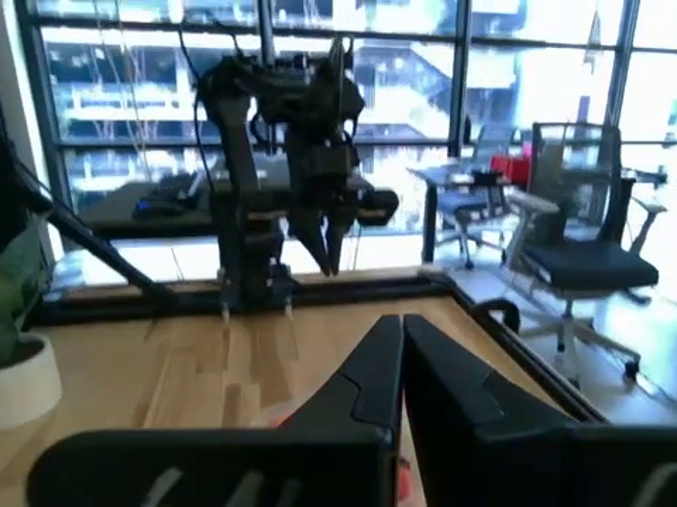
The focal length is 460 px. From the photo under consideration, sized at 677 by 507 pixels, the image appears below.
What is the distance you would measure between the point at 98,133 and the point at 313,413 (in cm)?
407.4

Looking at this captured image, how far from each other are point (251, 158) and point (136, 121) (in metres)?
3.262

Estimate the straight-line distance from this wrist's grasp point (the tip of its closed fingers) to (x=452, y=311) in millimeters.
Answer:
780

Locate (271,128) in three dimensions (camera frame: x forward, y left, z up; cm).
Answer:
(60.8, 8.7, 16.4)

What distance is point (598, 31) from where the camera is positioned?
4.159 metres

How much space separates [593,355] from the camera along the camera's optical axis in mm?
2531

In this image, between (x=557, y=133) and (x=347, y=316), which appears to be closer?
(x=347, y=316)

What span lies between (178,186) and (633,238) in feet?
8.136

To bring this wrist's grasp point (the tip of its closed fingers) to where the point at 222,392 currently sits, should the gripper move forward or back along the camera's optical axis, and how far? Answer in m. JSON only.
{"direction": "forward", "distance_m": 0.505}

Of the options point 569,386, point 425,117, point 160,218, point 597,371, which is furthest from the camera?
point 425,117

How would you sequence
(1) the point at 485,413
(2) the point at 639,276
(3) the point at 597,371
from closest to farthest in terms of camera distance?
1. (1) the point at 485,413
2. (2) the point at 639,276
3. (3) the point at 597,371

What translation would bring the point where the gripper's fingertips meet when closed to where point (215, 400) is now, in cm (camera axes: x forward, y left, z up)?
(48.8, 17.5, -17.1)

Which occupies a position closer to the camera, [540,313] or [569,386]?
[569,386]

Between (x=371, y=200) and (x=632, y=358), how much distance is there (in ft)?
8.117

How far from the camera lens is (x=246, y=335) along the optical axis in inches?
30.19

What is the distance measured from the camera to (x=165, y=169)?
3.702m

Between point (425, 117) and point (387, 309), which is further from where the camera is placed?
point (425, 117)

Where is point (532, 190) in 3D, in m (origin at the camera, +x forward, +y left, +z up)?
(2.563, -1.108, 0.358)

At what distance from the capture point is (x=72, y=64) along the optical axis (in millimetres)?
3404

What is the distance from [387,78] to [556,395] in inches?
148.66

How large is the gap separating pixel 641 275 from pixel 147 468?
8.399 ft

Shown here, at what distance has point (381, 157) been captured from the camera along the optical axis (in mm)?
4166

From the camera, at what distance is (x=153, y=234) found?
48.76 inches

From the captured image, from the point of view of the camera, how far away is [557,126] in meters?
2.581

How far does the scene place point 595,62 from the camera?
167.20 inches

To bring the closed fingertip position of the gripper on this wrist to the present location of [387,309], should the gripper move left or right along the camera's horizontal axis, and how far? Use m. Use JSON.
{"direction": "right", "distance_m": 0.078}

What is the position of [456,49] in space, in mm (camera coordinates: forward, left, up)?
(3984, -1038, 1792)
